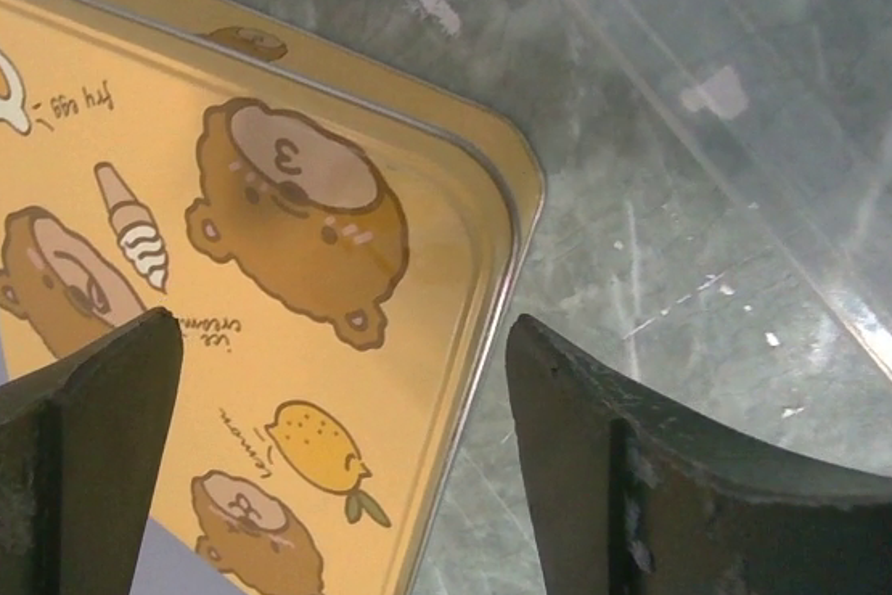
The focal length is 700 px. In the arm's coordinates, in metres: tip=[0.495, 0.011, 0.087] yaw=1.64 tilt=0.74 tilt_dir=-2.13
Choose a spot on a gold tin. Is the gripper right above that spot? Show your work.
Gold tin: at (222, 176)
Spot straight below the gripper: (369, 301)
Offset right in the picture ≈ -0.041 m
Offset up in the picture ≈ 0.022 m
Picture right, in the arm's axes = (cos(yaw), sin(yaw)) = (cos(1.64), sin(1.64)) = (-0.069, 0.998)
Picture up, in the arm's axes = (-sin(yaw), cos(yaw)) = (-0.998, -0.069)
Move = offset right * picture right + offset up * picture up = -0.041 * (-0.069, 0.998) + 0.022 * (-0.998, -0.069) = (-0.019, -0.042) m
New position = tip + move = (0.495, 0.011) + (-0.019, -0.042) = (0.476, -0.031) m
Distance to move = sqrt((-0.019)^2 + (-0.042)^2) = 0.046 m
Lined up (within 0.02 m)? 0.046 >= 0.02, so no
